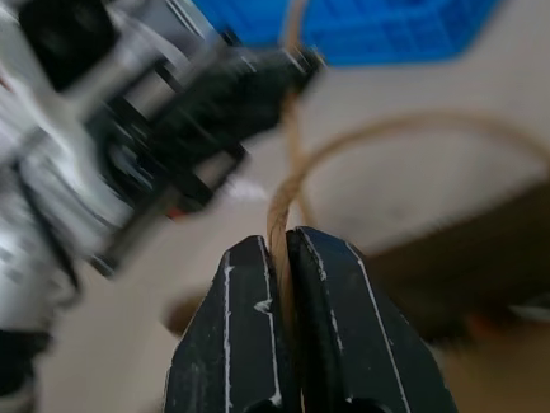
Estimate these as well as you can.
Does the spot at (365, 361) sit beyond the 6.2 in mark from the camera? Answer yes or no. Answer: No.
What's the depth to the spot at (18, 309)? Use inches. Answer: Roughly 10.1 in.
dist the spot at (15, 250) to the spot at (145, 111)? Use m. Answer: Roughly 0.124 m.
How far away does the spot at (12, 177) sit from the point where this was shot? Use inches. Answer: Roughly 9.6 in.
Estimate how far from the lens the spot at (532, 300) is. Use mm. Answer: Roughly 243 mm.
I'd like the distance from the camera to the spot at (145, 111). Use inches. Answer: Roughly 7.1 in.
